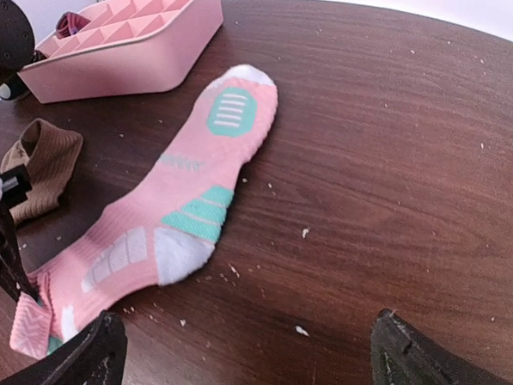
State the lateral offset of the tan sock with respect to the gripper tips. (Unit: cm)
left: 21
depth from camera for the tan sock
(Unit: cm) Digits only.
26
